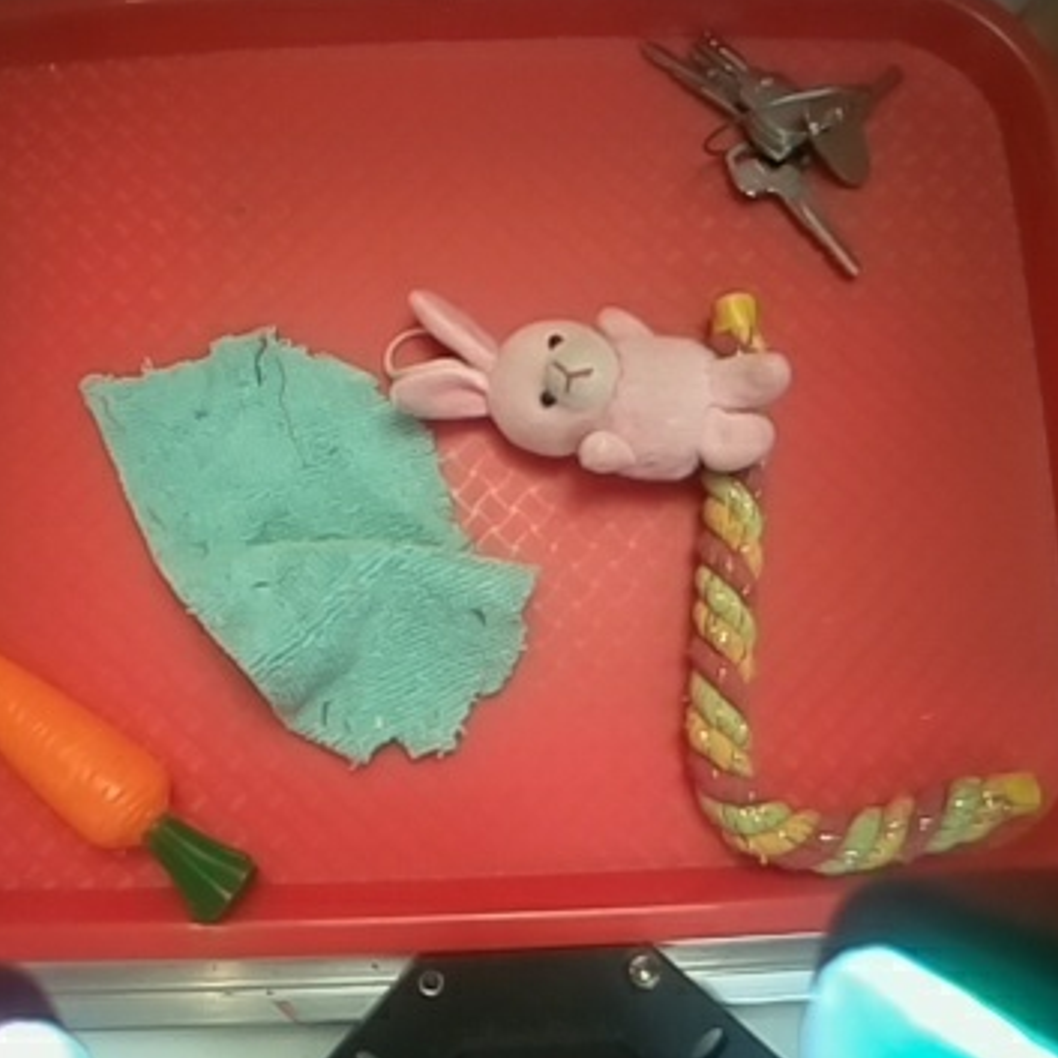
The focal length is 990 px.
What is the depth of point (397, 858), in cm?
29.1
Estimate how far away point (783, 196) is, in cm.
30.7
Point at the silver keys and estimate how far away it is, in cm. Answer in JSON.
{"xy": [771, 118], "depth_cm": 30.5}
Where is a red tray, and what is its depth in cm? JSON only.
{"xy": [454, 64], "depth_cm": 31.5}
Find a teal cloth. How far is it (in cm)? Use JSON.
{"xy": [316, 540], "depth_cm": 29.0}
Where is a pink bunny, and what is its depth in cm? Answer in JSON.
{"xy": [597, 391], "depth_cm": 26.7}
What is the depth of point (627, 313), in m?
0.282
